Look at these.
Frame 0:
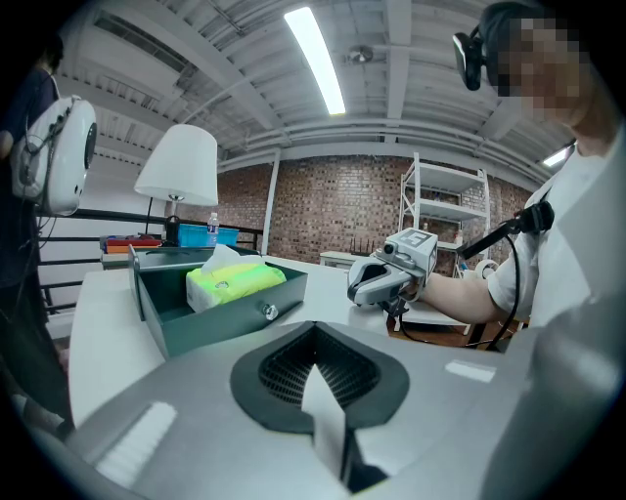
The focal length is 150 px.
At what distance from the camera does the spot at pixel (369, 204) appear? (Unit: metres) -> 2.12 m or so.
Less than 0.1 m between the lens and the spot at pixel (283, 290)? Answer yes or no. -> No.
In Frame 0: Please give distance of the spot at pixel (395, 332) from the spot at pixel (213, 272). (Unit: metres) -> That's roughly 1.73 m.
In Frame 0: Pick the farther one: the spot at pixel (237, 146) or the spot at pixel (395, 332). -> The spot at pixel (237, 146) is further away.
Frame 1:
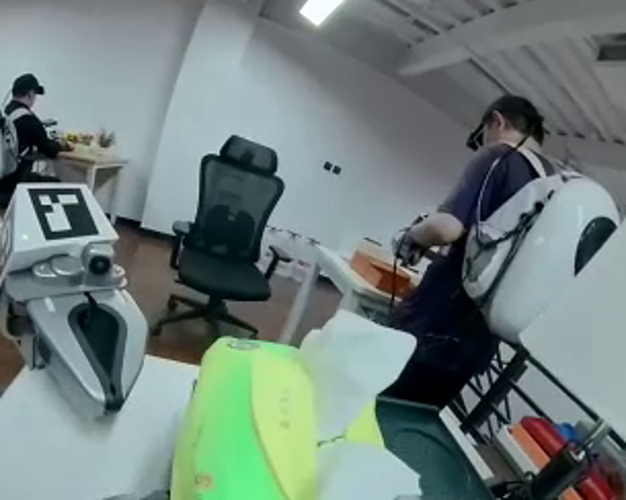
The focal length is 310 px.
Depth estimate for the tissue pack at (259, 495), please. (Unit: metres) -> That's 0.07 m.
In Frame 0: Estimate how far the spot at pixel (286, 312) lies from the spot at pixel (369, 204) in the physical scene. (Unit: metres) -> The distance is about 2.24 m.
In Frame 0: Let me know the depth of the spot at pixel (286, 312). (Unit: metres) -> 0.23 m or so.
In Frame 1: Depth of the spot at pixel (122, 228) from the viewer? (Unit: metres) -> 3.11 m.
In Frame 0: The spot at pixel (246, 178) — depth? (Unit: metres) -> I'd estimate 2.89 m.
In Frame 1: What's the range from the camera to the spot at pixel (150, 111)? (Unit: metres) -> I'd say 2.98 m.
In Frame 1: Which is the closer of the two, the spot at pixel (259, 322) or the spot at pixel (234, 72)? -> I'd say the spot at pixel (259, 322).
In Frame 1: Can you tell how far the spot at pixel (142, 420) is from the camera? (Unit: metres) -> Depth: 0.22 m.
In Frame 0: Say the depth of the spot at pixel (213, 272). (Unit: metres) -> The depth is 0.17 m.
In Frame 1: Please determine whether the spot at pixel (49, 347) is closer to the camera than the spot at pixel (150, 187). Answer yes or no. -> Yes.
